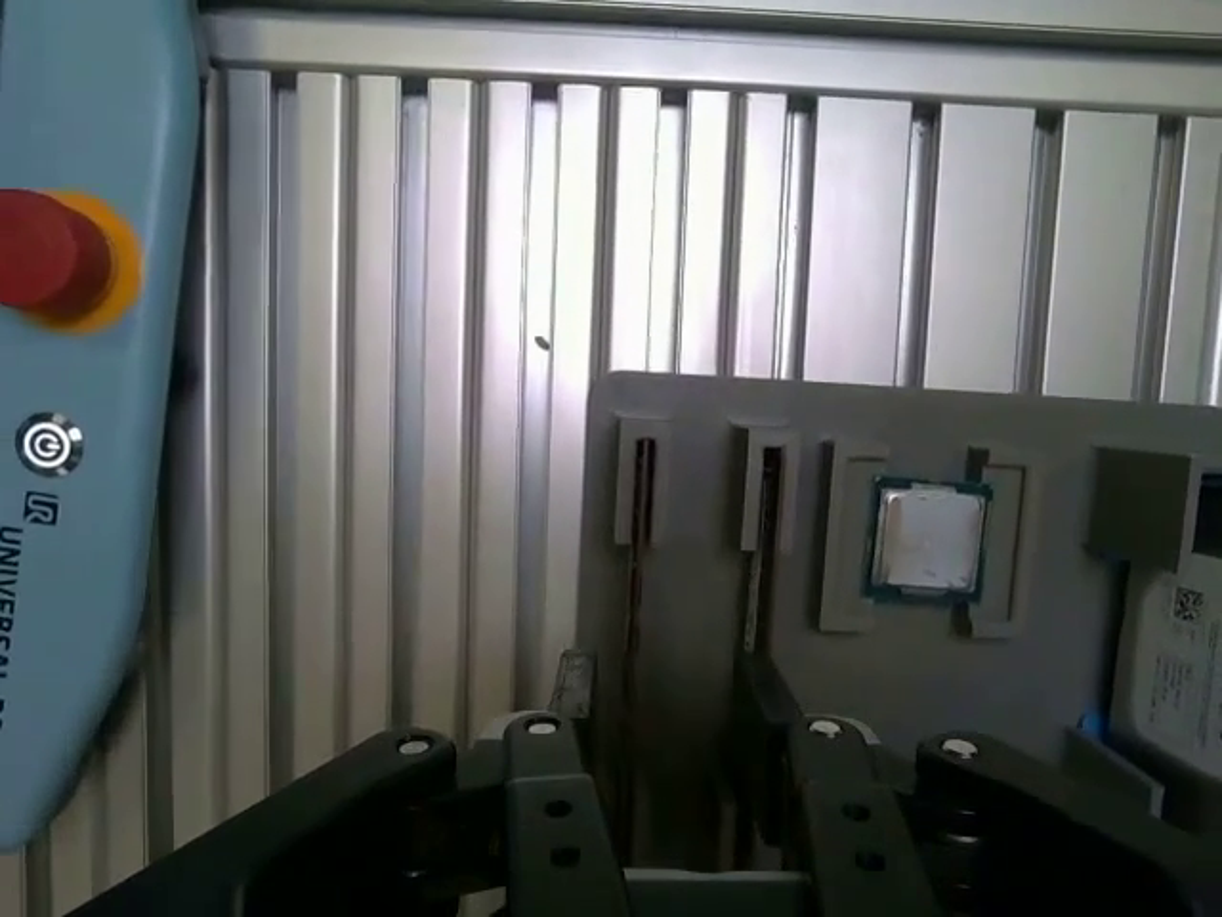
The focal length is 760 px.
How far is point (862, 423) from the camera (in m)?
0.231
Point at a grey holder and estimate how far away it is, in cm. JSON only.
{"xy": [697, 409], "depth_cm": 23.1}
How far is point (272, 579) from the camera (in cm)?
24.0
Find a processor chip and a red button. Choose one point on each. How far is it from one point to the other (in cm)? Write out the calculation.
Processor chip: at (927, 541), depth ≈ 22.5 cm
Red button: at (58, 258), depth ≈ 18.0 cm
Difference across the image ≈ 23.9 cm
Depth difference = 22.5 − 18.0 = 4.5 cm
Total distance = √(difference across the image² + depth difference²) = √(23.9² + 4.5²) = 24.3 cm
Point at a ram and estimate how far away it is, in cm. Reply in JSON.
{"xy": [644, 497], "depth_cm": 21.7}
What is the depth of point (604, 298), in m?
0.236
